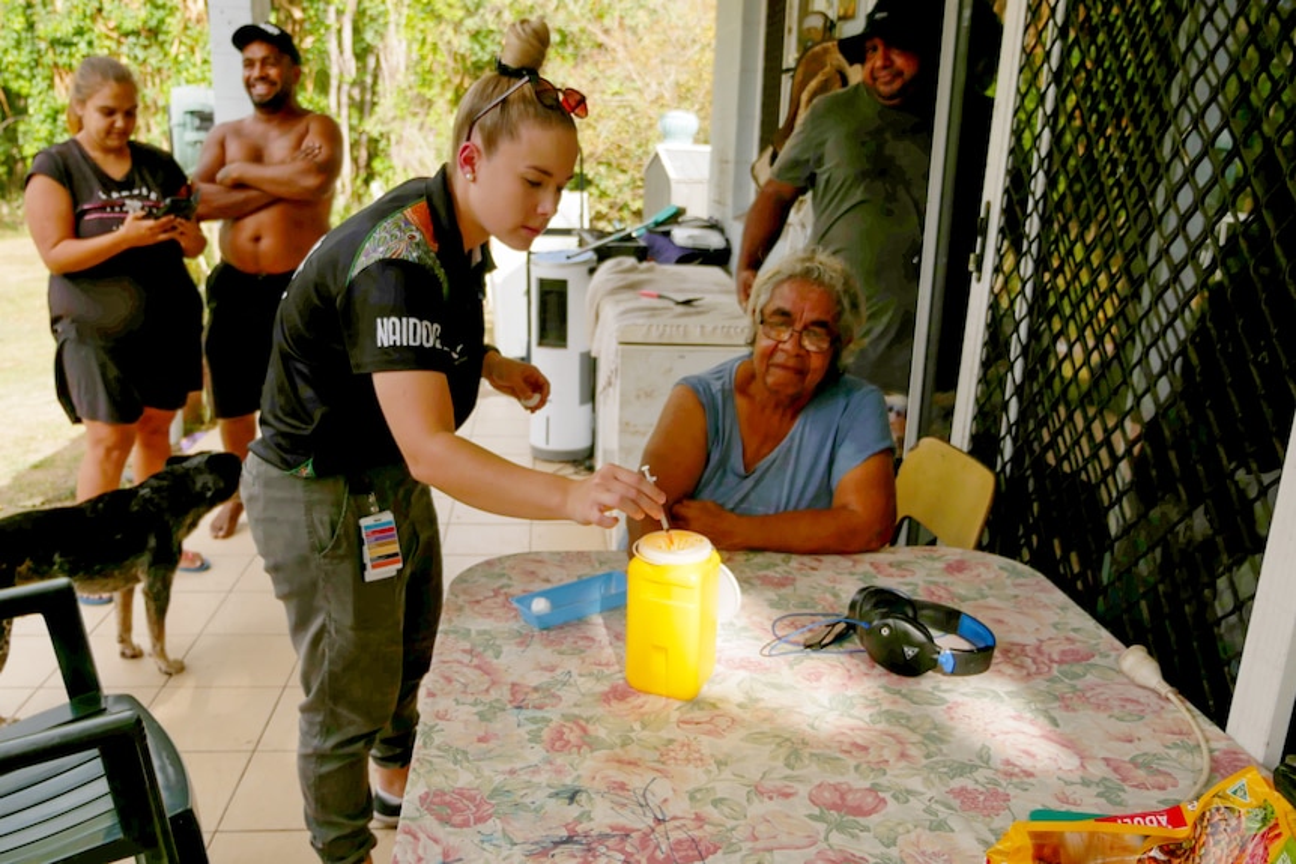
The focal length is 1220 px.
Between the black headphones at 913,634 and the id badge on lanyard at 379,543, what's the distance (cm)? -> 82.8 centimetres
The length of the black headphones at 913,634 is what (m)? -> 0.187 metres
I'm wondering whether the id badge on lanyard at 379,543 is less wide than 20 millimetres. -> No
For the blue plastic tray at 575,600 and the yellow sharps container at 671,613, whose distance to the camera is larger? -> The blue plastic tray
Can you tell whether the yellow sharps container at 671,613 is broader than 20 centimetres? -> No
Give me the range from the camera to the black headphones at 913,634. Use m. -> 1.541 metres
